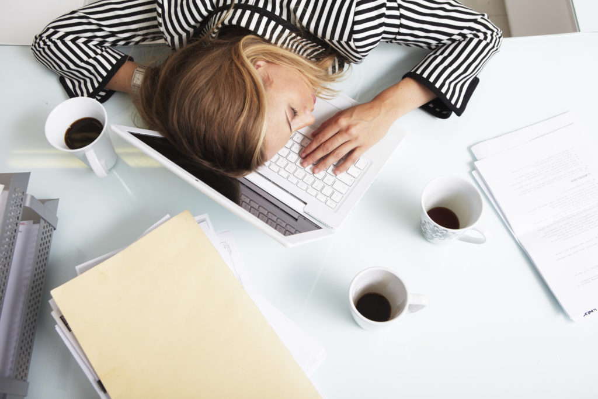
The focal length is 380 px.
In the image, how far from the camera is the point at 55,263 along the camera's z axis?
77 centimetres

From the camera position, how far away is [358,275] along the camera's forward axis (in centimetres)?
65

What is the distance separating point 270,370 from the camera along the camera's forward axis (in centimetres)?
65

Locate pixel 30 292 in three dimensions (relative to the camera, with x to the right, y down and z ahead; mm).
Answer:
(-495, 171, 700)

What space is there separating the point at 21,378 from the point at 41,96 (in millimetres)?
622

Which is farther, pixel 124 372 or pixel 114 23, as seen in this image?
pixel 114 23

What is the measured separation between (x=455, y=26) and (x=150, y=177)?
2.50 feet

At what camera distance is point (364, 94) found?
0.90 metres

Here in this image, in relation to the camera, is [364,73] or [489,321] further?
[364,73]

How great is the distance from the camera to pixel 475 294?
0.73 meters

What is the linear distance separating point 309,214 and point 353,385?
1.06 feet

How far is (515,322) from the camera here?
71cm

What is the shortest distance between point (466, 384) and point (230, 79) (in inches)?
27.3

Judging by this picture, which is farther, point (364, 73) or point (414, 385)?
point (364, 73)

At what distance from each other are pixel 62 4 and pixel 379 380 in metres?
1.16

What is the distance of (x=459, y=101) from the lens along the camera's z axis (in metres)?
0.83

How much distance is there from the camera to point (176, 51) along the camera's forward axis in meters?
0.88

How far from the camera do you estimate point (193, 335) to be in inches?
25.9

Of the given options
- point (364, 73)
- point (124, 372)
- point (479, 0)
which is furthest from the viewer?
point (479, 0)

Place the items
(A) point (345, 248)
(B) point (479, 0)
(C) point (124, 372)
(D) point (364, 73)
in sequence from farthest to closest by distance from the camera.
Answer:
(B) point (479, 0), (D) point (364, 73), (A) point (345, 248), (C) point (124, 372)

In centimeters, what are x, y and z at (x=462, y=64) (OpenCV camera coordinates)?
(36, -30, 84)

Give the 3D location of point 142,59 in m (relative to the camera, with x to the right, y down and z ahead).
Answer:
(-0.39, -0.35, 0.96)

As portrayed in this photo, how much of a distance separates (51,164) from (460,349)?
93 centimetres
